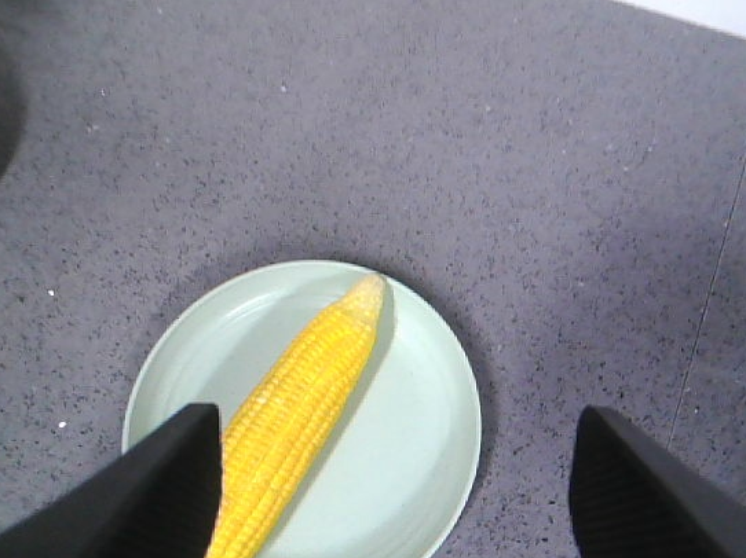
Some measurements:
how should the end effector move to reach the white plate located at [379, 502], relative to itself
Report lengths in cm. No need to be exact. left: 1 centimeter, then down: 17 centimeters, then forward: 20 centimeters
